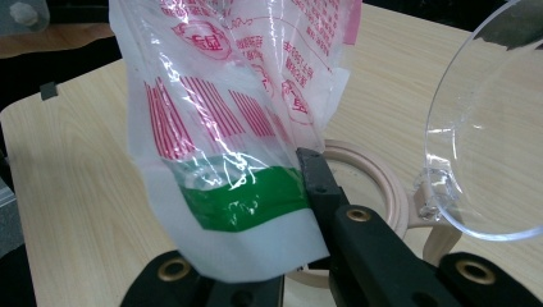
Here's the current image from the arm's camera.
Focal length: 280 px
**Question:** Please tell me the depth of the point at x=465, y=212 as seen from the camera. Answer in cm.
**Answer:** 10.8 centimeters

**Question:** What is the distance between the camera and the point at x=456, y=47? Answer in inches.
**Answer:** 15.5 inches

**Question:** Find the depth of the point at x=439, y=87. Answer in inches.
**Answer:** 4.9 inches

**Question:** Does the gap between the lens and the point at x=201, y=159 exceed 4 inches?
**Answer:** nope

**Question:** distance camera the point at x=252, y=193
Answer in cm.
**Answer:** 6.4 centimeters

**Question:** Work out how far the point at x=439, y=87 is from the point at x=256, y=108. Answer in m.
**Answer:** 0.097 meters

